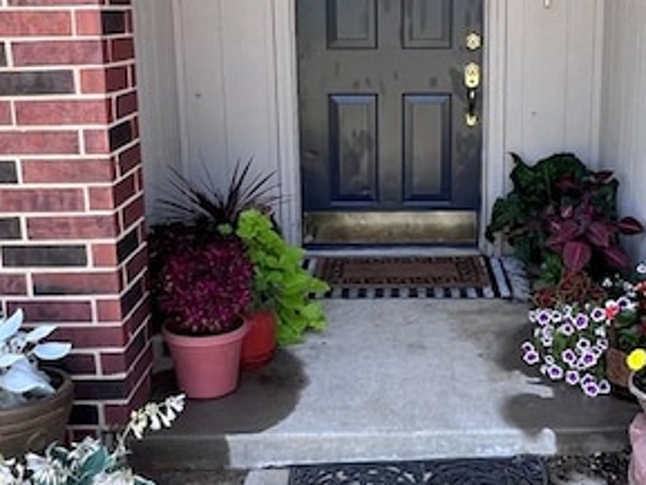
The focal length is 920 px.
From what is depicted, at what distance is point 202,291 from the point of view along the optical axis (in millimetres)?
2933

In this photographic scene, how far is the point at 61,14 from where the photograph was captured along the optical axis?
8.21ft

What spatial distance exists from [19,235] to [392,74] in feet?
6.81

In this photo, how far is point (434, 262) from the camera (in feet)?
13.9

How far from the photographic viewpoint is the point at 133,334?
281 centimetres

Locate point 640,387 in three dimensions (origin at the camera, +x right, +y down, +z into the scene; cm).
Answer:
(91, 42, 260)

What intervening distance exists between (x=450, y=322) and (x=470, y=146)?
1072 mm

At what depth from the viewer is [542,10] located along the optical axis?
405 centimetres

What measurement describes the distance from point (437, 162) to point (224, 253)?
1.59 m

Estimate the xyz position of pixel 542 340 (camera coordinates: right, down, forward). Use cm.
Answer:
(74, 33, 309)

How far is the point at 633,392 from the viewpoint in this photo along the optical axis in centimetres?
266

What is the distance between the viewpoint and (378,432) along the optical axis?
9.08 feet

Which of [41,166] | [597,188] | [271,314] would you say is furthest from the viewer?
[597,188]

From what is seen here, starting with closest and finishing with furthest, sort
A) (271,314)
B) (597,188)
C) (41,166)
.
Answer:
(41,166) → (271,314) → (597,188)

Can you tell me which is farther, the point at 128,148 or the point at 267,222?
the point at 267,222

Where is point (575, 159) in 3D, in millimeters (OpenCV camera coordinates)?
(1140, -373, 4072)

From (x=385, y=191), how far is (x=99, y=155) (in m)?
1.99

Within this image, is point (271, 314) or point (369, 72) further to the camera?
point (369, 72)

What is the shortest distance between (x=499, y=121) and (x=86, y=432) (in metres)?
2.30

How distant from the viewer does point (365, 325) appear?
3541 millimetres

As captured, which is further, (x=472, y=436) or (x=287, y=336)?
(x=287, y=336)

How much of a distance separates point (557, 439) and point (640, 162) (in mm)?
1310

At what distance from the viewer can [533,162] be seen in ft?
13.8
